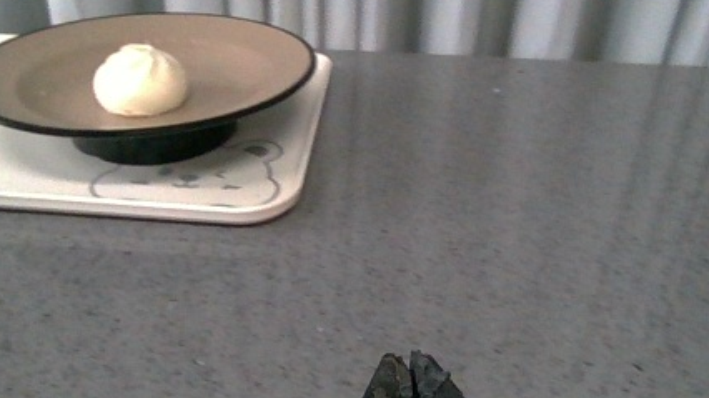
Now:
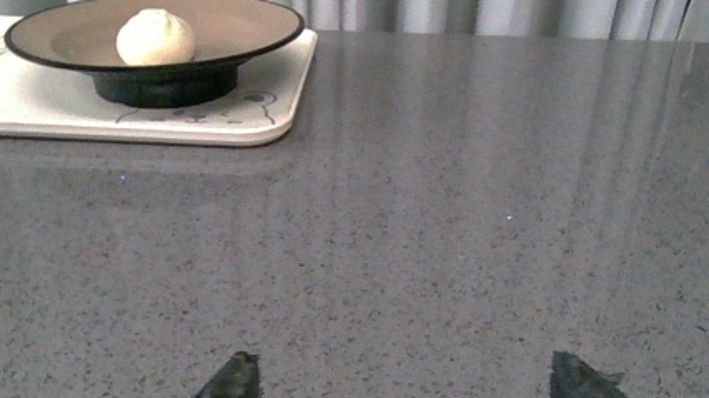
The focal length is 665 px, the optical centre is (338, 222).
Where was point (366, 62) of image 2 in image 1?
[388, 94]
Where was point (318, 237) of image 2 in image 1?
[331, 376]
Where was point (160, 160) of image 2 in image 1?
[139, 245]
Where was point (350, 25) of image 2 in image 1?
[368, 45]
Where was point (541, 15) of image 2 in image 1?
[586, 31]
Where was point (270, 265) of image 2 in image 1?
out of view
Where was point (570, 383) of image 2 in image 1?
on the gripper
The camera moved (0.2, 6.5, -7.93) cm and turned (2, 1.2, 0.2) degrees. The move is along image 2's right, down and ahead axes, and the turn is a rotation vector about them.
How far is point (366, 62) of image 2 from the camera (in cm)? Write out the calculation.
Match in image 1: (388, 94)
Lens distortion: small
Without the rotation = (388, 94) rotated by (-2, -1.2, -0.2) degrees = (373, 118)
Shift in y = 118 - 62 = 56 px
Pixels from centre = 118 - 222 = -104 px
Depth = (focal length · move down - pixels from centre · move ahead) / shift = (665 · 6.5 - (-104) · (-7.93)) / 56 = (4322.5 - 824.72) / 56 = 3497.78 / 56 = 62.5 cm
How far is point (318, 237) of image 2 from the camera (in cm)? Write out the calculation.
Match in image 1: (331, 376)
Lens distortion: small
Without the rotation = (331, 376) rotated by (-2, -1.2, -0.2) degrees = (318, 401)
Shift in y = 401 - 237 = 164 px
Pixels from centre = 401 - 222 = 179 px
Depth = (focal length · move down - pixels from centre · move ahead) / shift = (665 · 6.5 - 179 · (-7.93)) / 164 = (4322.5 - (-1419.47)) / 164 = 5741.97 / 164 = 35.0 cm
